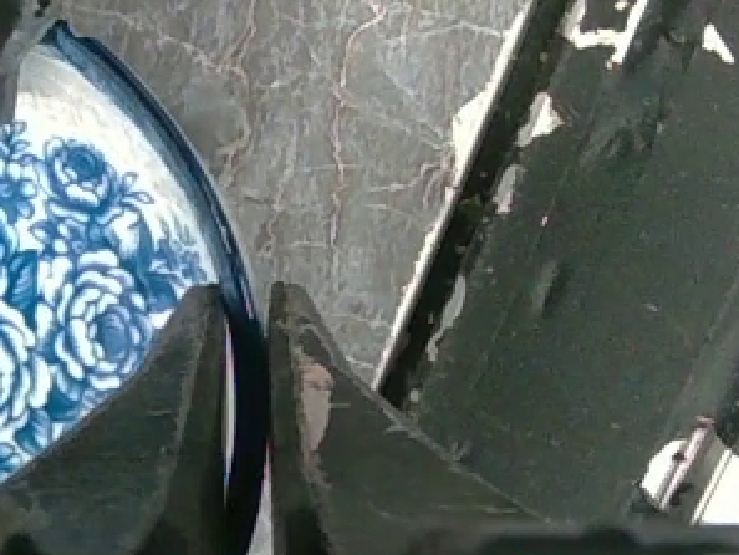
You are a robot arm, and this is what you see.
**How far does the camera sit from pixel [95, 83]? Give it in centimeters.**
Roughly 15.1 centimeters from the viewpoint.

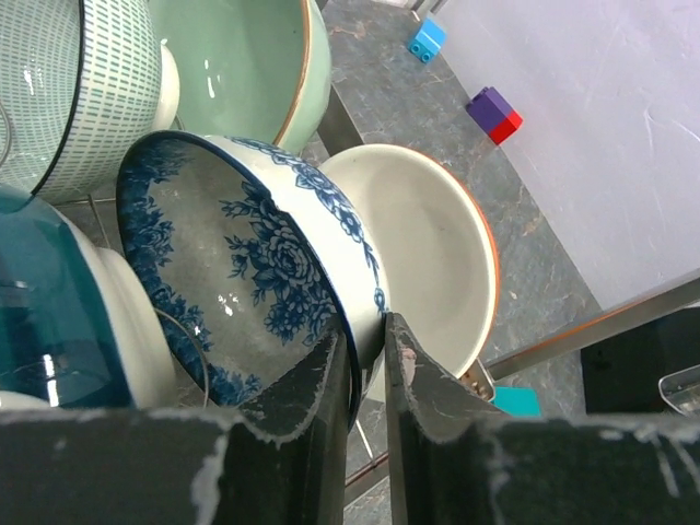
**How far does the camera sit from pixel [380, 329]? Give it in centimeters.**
Roughly 13.3 centimeters from the viewpoint.

